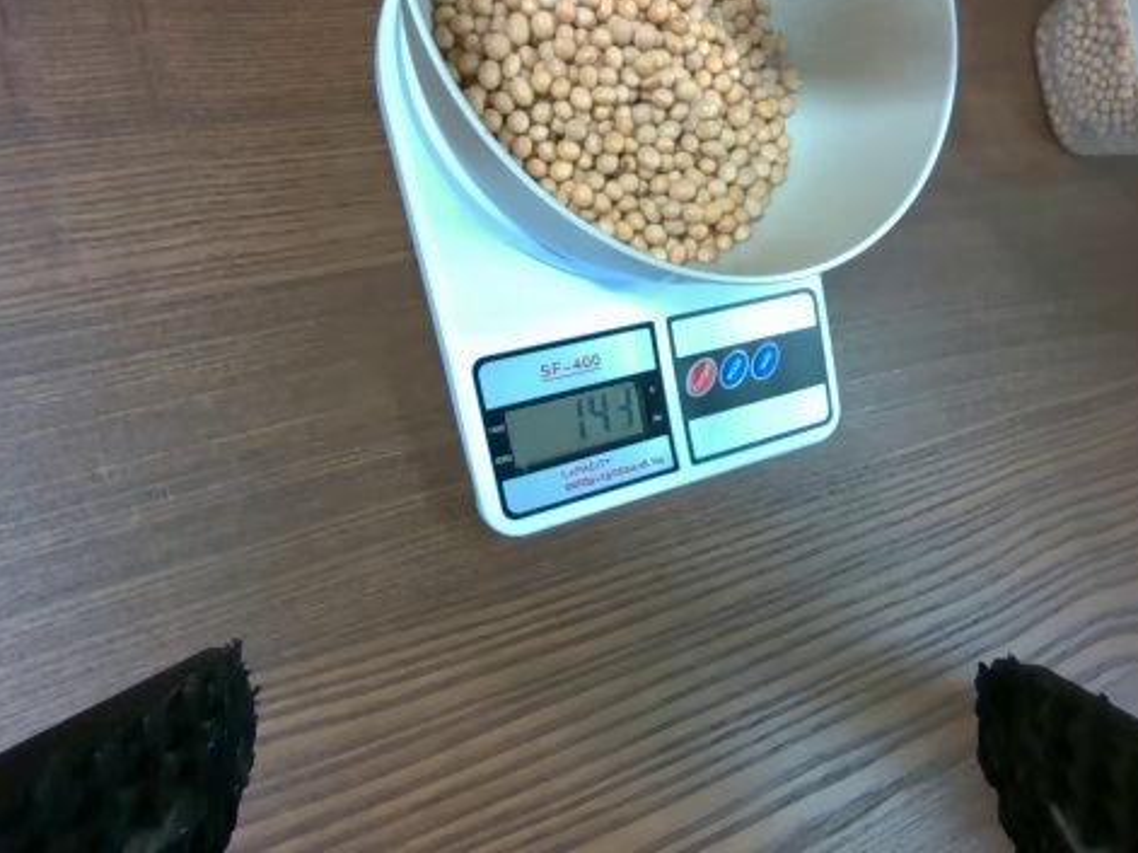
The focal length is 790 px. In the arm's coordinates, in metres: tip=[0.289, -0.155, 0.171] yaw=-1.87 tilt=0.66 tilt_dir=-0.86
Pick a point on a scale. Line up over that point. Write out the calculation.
Scale: at (641, 383)
Spot straight below the gripper: (425, 562)
Gap right in the image ≈ 0.071 m
Gap up in the image ≈ 0.063 m
Image right, in the arm's axes = (cos(yaw), sin(yaw)) = (cos(-1.87), sin(-1.87)) = (-0.295, -0.956)
Image up, in the arm's axes = (-sin(yaw), cos(yaw)) = (0.956, -0.295)
Move = gap right × image right + gap up × image up = 0.071 × (-0.295, -0.956) + 0.063 × (0.956, -0.295) = (0.039, -0.086) m
New position = tip + move = (0.289, -0.155) + (0.039, -0.086) = (0.328, -0.241) m
Distance to move = √(0.039² + (-0.086)²) = 0.094 m
Lined up before moving (within 0.02 m)? 0.094 ≥ 0.02, so no
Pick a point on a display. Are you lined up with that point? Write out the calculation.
Display: at (588, 419)
Spot straight below the gripper: (425, 562)
Gap right in the image ≈ 0.052 m
Gap up in the image ≈ 0.049 m
Image right, in the arm's axes = (cos(yaw), sin(yaw)) = (cos(-1.87), sin(-1.87)) = (-0.295, -0.956)
Image up, in the arm's axes = (-sin(yaw), cos(yaw)) = (0.956, -0.295)
Move = gap right × image right + gap up × image up = 0.052 × (-0.295, -0.956) + 0.049 × (0.956, -0.295) = (0.032, -0.064) m
New position = tip + move = (0.289, -0.155) + (0.032, -0.064) = (0.321, -0.219) m
Distance to move = √(0.032² + (-0.064)²) = 0.072 m
Lined up (within 0.02 m)? 0.072 ≥ 0.02, so no
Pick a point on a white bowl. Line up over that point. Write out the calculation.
White bowl: at (866, 30)
Spot straight below the gripper: (425, 562)
Gap right in the image ≈ 0.125 m
Gap up in the image ≈ 0.177 m
Image right, in the arm's axes = (cos(yaw), sin(yaw)) = (cos(-1.87), sin(-1.87)) = (-0.295, -0.956)
Image up, in the arm's axes = (-sin(yaw), cos(yaw)) = (0.956, -0.295)
Move = gap right × image right + gap up × image up = 0.125 × (-0.295, -0.956) + 0.177 × (0.956, -0.295) = (0.132, -0.172) m
New position = tip + move = (0.289, -0.155) + (0.132, -0.172) = (0.421, -0.327) m
Distance to move = √(0.132² + (-0.172)²) = 0.217 m
Lined up before moving (within 0.02 m)? 0.217 ≥ 0.02, so no
